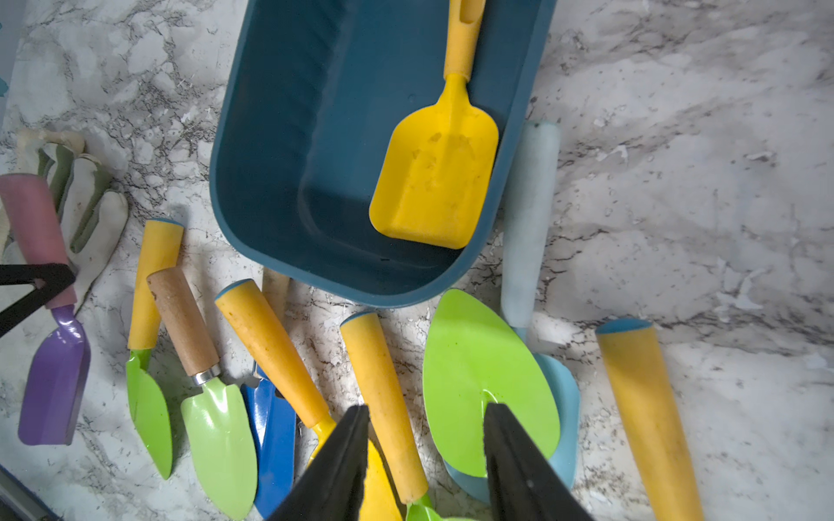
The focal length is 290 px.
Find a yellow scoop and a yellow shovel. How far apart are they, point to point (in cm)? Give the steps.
Yellow scoop: pixel (427, 203), depth ≈ 18.2 cm
Yellow shovel: pixel (241, 302), depth ≈ 18.5 cm
Offset in the image plane ≈ 13.1 cm
Depth offset = 18.5 − 18.2 = 0.3 cm
Straight-line distance = √(offset in the image plane² + depth offset²) = √(13.1² + 0.3²) = 13.1 cm
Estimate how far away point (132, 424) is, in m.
0.275
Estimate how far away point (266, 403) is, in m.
0.217
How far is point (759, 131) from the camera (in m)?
0.147
